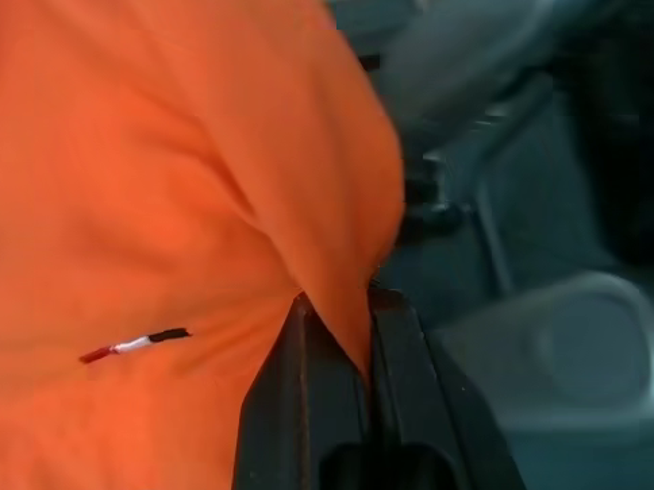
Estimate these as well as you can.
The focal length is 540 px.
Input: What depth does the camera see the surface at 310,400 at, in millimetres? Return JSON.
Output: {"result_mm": 67}
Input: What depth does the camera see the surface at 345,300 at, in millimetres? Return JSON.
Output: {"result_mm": 78}
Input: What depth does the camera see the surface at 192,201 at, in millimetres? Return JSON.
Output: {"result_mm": 103}
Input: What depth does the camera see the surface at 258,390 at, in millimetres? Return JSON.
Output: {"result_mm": 69}
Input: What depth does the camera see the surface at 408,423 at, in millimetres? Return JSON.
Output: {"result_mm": 65}
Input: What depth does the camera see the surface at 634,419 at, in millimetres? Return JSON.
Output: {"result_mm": 283}
